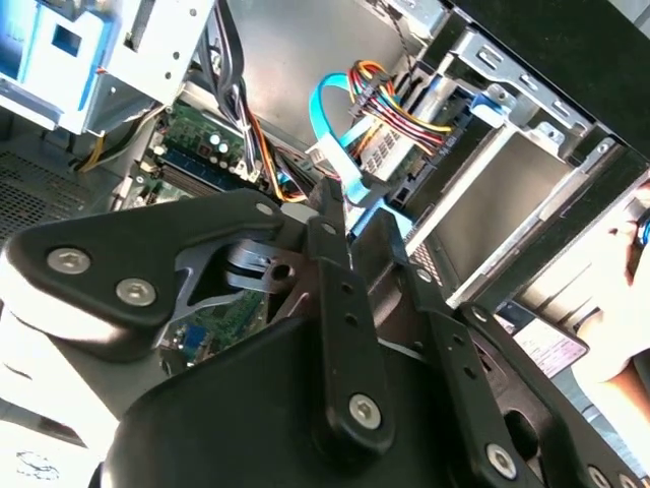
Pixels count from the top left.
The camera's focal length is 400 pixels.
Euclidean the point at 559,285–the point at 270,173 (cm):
35.8
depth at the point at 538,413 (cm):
9.1
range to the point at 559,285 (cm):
45.6
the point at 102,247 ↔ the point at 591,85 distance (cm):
20.5
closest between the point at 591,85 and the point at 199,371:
point at 199,371
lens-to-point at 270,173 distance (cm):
30.9
